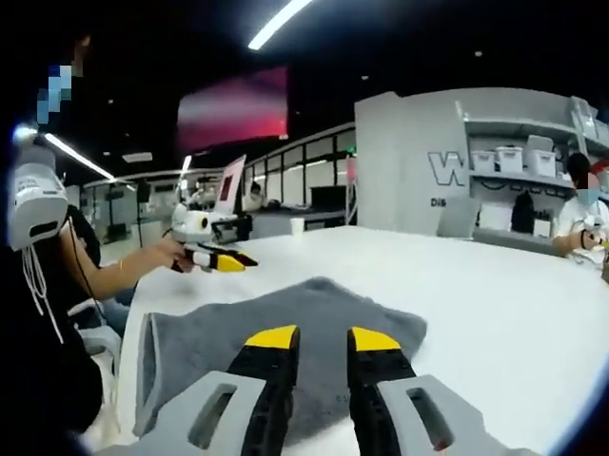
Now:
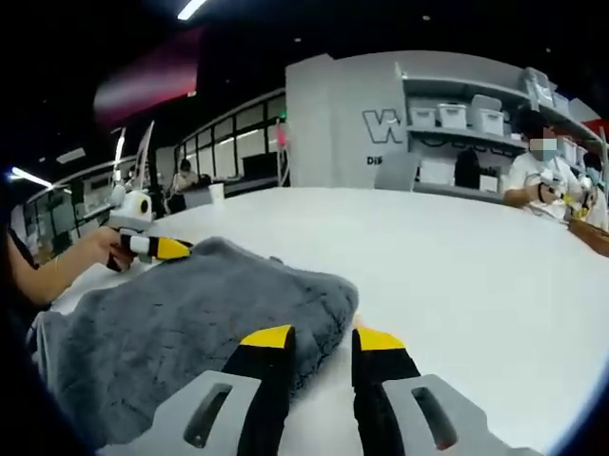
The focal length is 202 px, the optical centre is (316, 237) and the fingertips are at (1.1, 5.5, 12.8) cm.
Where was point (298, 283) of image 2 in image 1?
[389, 317]
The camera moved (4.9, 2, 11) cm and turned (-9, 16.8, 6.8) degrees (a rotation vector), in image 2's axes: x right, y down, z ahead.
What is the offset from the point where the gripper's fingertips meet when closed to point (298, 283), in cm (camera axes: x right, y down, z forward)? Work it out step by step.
Match in image 1: (389, 317)
Lens distortion: too large to triangulate
Depth by eye ≈ 16.0 cm
Right of the camera = (x - centre x) * depth / focal length = (298 - 316) * 16.0 / 202 = -1.4 cm
Down from the camera = (y - centre y) * depth / focal length = (283 - 237) * 16.0 / 202 = 3.6 cm
From the fingertips = (right, down, depth) - fingertips = (-1.4, 3.6, 16.0) - (1.1, 5.5, 12.8) = (-2.5, -1.9, 3.2) cm
Would closing now pinch that exact spot? no
